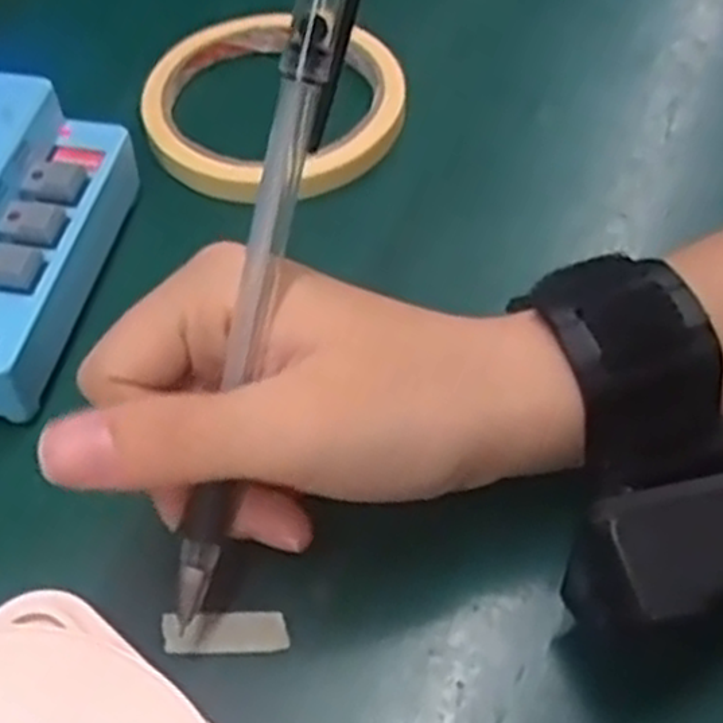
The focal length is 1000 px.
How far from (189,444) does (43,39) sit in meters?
0.59

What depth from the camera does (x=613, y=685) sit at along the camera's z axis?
0.802 ft

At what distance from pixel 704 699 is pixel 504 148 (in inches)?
7.42

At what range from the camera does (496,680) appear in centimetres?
24.6

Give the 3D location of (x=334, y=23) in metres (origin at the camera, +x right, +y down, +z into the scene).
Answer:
(-0.006, -0.070, 0.203)

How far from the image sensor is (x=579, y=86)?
367 millimetres

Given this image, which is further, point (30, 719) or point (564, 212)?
point (564, 212)

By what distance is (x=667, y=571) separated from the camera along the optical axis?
0.22 metres

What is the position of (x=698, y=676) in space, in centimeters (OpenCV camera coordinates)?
(8.0, 7.5, 24.7)

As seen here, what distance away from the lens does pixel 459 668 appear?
0.812 ft

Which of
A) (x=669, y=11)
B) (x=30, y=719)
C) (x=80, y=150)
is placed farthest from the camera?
(x=669, y=11)

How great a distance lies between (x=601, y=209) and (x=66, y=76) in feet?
1.66

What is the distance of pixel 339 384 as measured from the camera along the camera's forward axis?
0.22m

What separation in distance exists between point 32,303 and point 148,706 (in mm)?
130

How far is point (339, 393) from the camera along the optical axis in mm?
215

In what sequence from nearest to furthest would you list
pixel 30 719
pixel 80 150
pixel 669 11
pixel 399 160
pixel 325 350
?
pixel 30 719
pixel 325 350
pixel 80 150
pixel 399 160
pixel 669 11

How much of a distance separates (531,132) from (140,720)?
0.792ft

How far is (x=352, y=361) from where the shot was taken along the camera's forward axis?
0.725ft

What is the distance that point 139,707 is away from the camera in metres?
0.19

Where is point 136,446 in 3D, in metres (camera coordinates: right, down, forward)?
(-0.046, 0.017, 0.205)

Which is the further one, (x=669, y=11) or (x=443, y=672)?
(x=669, y=11)

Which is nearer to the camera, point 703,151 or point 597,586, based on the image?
point 597,586
